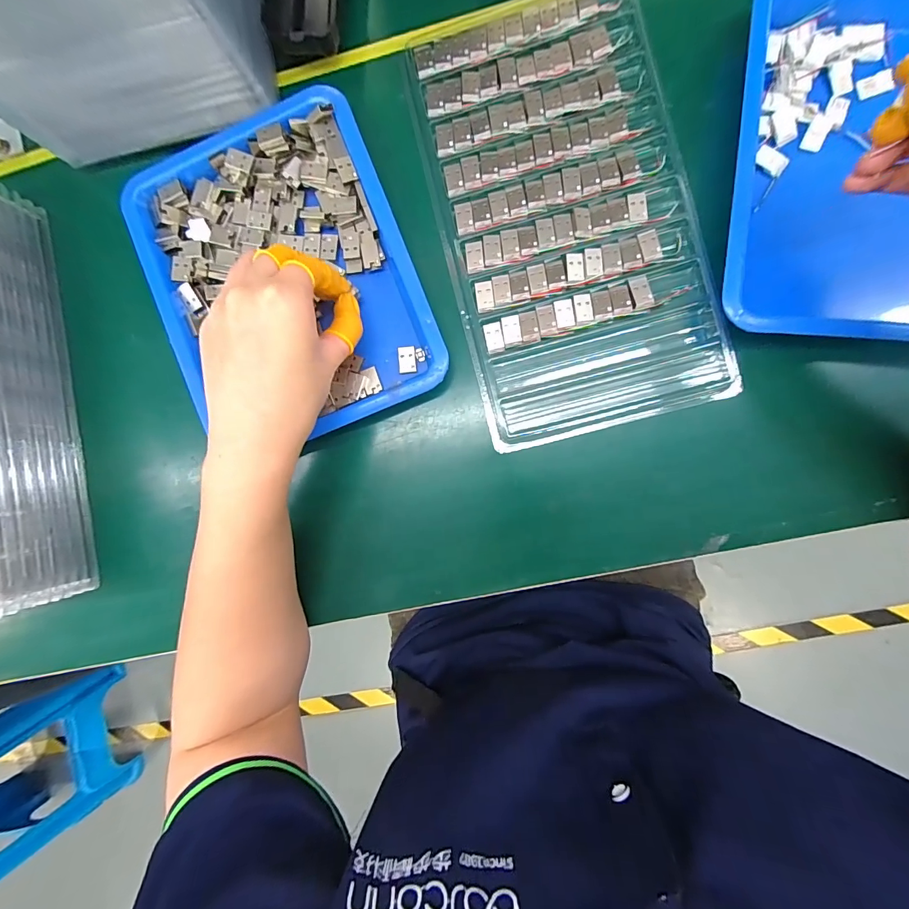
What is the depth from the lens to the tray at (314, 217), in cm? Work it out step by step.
Edge pixels: (221, 130), (340, 429)
Actual size across the view ≈ 21.8 cm
Size in pixels = √((340 − 221)² + (429 − 130)²) = 322 px
Focal length ≈ 410 px
Depth = focal length × actual size / size in pixels = 410 × 21.8 / 322 = 27.8 cm
